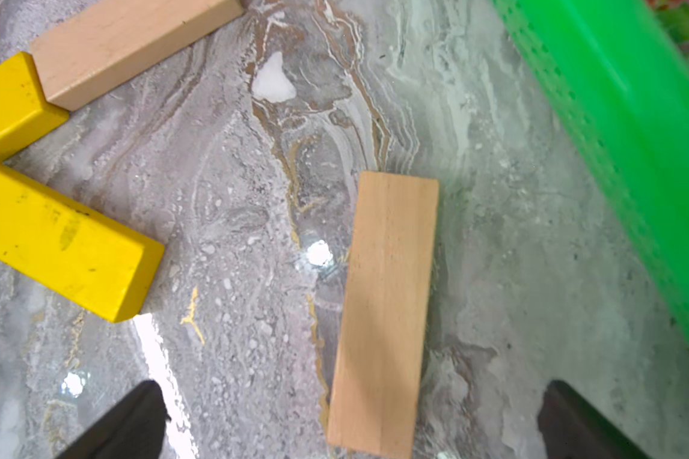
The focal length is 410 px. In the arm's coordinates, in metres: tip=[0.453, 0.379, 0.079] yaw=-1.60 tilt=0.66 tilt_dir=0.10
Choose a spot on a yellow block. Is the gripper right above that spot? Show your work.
Yellow block: pixel (28, 225)
Spot straight below the gripper: (361, 360)
Error right in the picture ≈ -0.135 m
Error up in the picture ≈ 0.043 m
Picture right, in the arm's axes = (cos(yaw), sin(yaw)) = (cos(-1.60), sin(-1.60)) = (-0.029, -1.000)
Picture up, in the arm's axes = (-sin(yaw), cos(yaw)) = (1.000, -0.029)
Move = error right × picture right + error up × picture up = -0.135 × (-0.029, -1.000) + 0.043 × (1.000, -0.029) = (0.047, 0.134) m
Goal = tip + move = (0.453, 0.379) + (0.047, 0.134) = (0.500, 0.513) m
Length of the move = √(0.047² + 0.134²) = 0.142 m
Lined up (within 0.02 m)? 0.142 ≥ 0.02, so no
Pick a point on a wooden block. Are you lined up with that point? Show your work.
Wooden block: pixel (392, 243)
Spot straight below the gripper: (361, 360)
Error right in the picture ≈ 0.011 m
Error up in the picture ≈ 0.037 m
Picture right, in the arm's axes = (cos(yaw), sin(yaw)) = (cos(-1.60), sin(-1.60)) = (-0.029, -1.000)
Picture up, in the arm's axes = (-sin(yaw), cos(yaw)) = (1.000, -0.029)
Move = error right × picture right + error up × picture up = 0.011 × (-0.029, -1.000) + 0.037 × (1.000, -0.029) = (0.037, -0.012) m
Goal = tip + move = (0.453, 0.379) + (0.037, -0.012) = (0.490, 0.367) m
Length of the move = √(0.037² + (-0.012)²) = 0.039 m
Lined up (within 0.02 m)? 0.039 ≥ 0.02, so no
